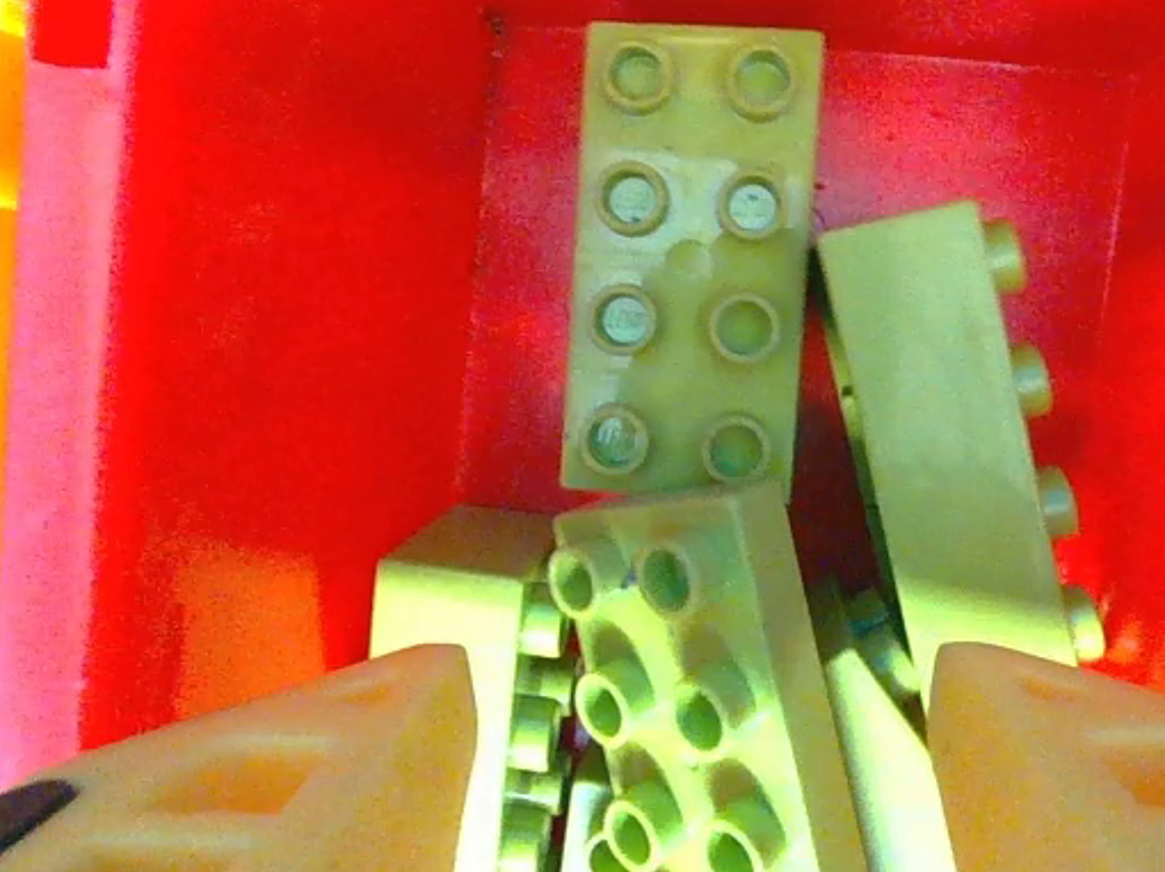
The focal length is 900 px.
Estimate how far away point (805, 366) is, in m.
0.134
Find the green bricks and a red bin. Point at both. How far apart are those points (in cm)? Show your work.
Green bricks: at (688, 256), depth ≈ 11.7 cm
Red bin: at (250, 256), depth ≈ 8.6 cm
Gap across the image ≈ 4.3 cm
Depth gap = 11.7 - 8.6 = 3.1 cm
Straight-line distance = √(gap across the image² + depth gap²) = √(4.3² + 3.1²) = 5.3 cm
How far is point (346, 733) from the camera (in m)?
0.071
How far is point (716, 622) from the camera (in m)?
0.103
